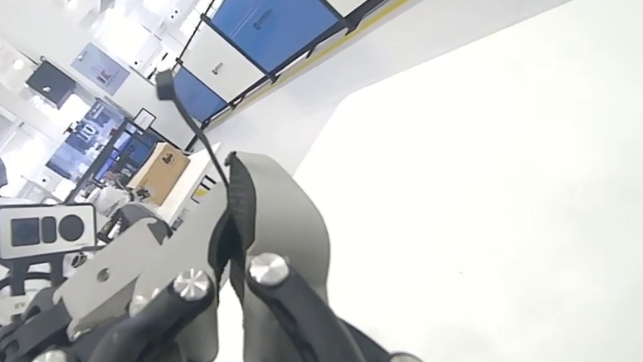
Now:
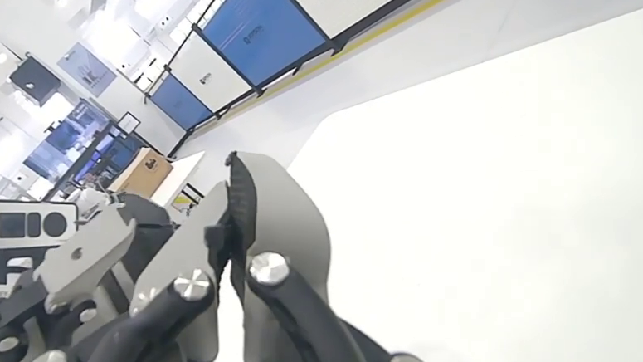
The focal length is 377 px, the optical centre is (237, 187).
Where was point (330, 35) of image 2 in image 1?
[343, 13]
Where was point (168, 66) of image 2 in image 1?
[179, 59]
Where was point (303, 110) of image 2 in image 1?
[319, 94]
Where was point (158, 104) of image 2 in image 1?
[172, 98]
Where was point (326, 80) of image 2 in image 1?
[341, 60]
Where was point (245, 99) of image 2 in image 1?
[259, 86]
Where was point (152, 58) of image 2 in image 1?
[163, 53]
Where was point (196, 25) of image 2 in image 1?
[204, 15]
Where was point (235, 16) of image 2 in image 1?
[243, 2]
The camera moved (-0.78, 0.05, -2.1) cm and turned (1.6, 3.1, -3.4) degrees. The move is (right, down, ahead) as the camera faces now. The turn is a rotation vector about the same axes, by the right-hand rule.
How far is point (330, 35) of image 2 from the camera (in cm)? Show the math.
In image 1: (343, 13)
Lens distortion: small
Without the rotation = (343, 13) rotated by (-1.6, -3.1, 3.4) degrees = (330, 34)
Shift in y = 34 - 35 = -1 px, too small to triangulate
Depth by eye ≈ 291.8 cm
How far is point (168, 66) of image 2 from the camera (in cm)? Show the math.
In image 1: (179, 59)
Lens distortion: small
Without the rotation = (179, 59) rotated by (-1.6, -3.1, 3.4) degrees = (166, 66)
Shift in x = 166 - 168 = -2 px, too small to triangulate
Depth by eye ≈ 431.0 cm
